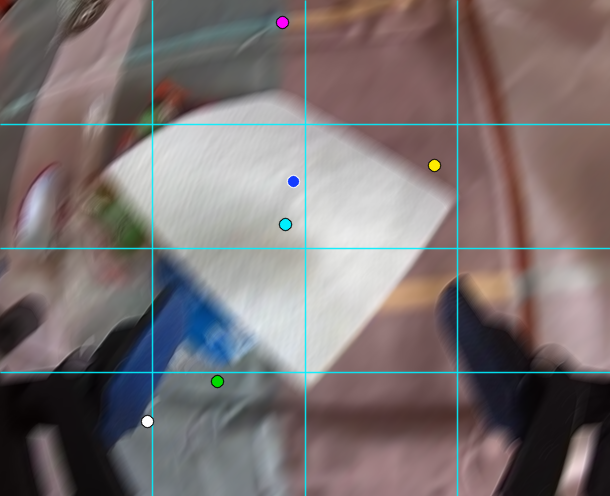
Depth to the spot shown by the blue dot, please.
167 millimetres.
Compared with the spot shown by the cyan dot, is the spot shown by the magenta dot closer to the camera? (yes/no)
No.
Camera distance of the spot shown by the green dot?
212 millimetres.
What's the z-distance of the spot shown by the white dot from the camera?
215 millimetres.
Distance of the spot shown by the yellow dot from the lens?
204 millimetres.
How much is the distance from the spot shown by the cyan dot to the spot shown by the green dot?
117 millimetres.
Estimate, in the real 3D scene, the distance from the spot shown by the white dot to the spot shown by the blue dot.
190 millimetres.
